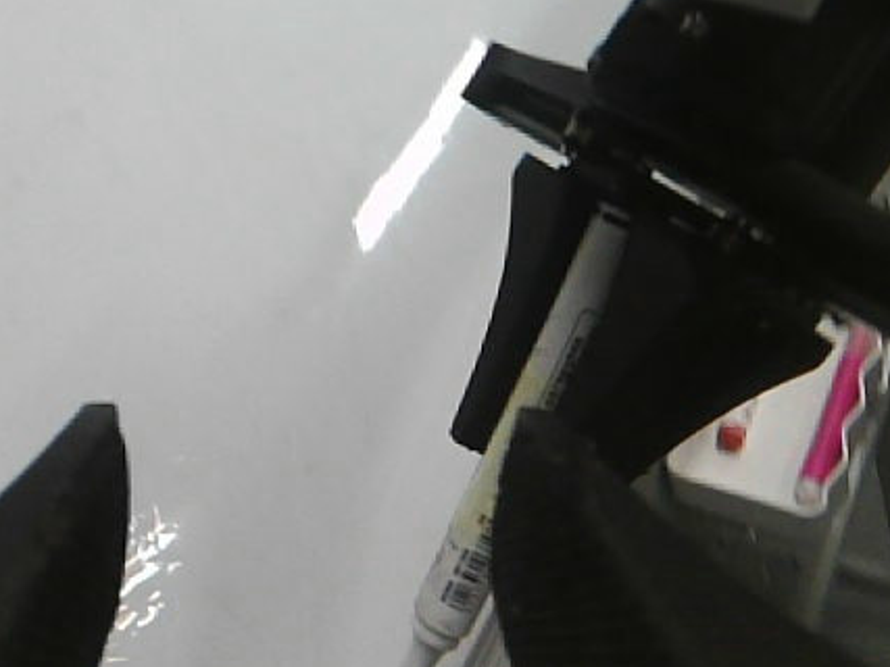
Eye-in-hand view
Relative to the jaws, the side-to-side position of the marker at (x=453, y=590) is 3.3 cm right.
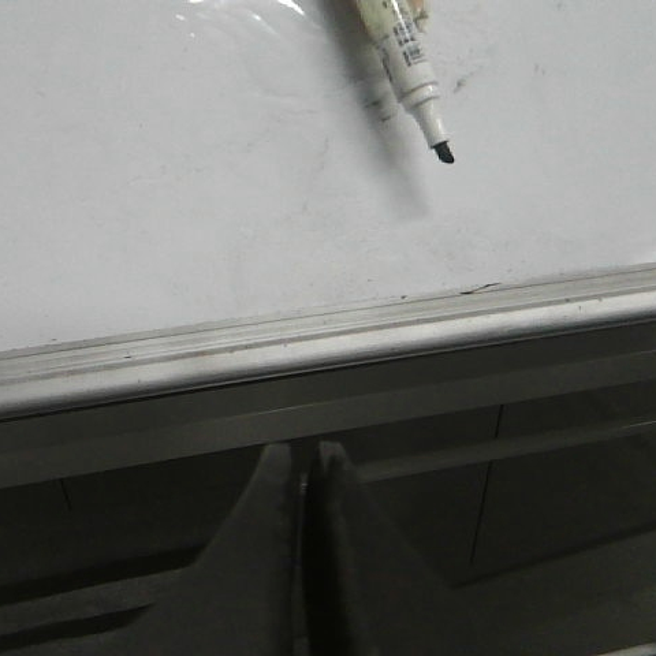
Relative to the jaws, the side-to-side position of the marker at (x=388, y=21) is 3.1 cm right.
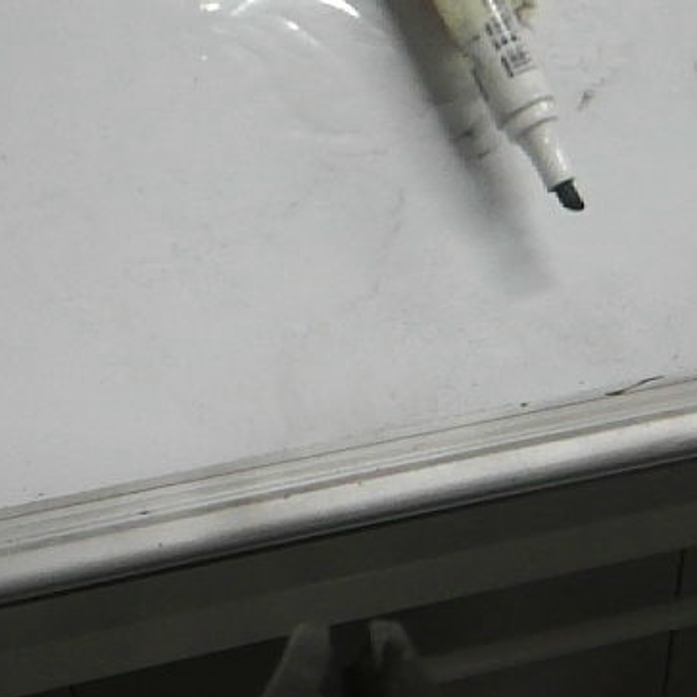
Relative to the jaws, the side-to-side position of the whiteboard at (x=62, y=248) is 6.5 cm left.
